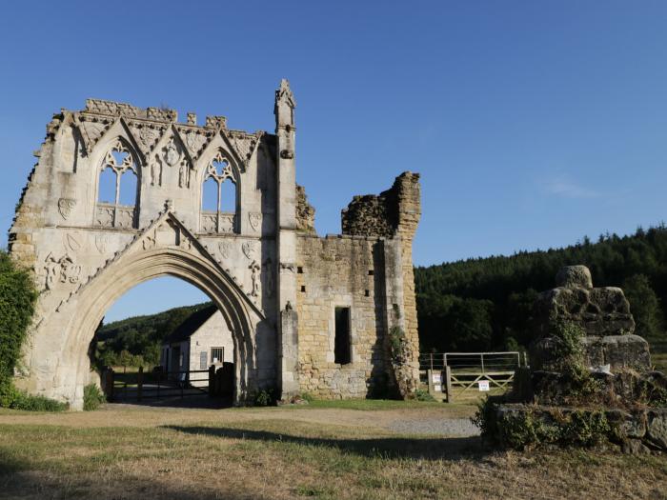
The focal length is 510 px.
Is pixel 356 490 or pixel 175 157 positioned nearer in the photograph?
pixel 356 490

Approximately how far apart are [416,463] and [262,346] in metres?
10.3

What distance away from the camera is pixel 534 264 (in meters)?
61.7

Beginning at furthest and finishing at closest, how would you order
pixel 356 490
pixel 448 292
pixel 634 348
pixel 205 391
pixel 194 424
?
pixel 448 292, pixel 205 391, pixel 194 424, pixel 634 348, pixel 356 490

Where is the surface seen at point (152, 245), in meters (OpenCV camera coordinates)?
(-5.26, -0.14, 14.79)

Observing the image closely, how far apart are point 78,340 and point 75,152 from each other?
5396 millimetres

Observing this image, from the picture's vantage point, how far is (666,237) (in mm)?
58344

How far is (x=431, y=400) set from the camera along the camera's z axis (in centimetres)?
1588

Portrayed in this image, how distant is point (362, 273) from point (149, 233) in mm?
6760

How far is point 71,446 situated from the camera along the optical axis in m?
6.76

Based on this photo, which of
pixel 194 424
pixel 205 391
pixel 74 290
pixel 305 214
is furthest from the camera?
pixel 205 391

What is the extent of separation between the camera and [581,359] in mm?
5906

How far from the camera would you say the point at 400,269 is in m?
17.0

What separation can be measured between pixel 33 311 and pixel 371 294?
974cm

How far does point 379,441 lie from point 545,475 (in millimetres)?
2924

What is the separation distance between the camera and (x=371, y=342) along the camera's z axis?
16.4 meters

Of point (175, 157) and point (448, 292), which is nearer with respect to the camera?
point (175, 157)

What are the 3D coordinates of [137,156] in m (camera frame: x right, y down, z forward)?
(-5.87, -2.80, 15.23)

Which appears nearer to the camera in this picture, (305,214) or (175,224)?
(175,224)

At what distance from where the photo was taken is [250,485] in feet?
15.3

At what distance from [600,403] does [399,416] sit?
7125 millimetres

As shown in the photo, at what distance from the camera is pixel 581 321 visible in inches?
245

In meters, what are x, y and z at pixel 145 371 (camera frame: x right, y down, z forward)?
(-13.86, 8.98, 37.41)
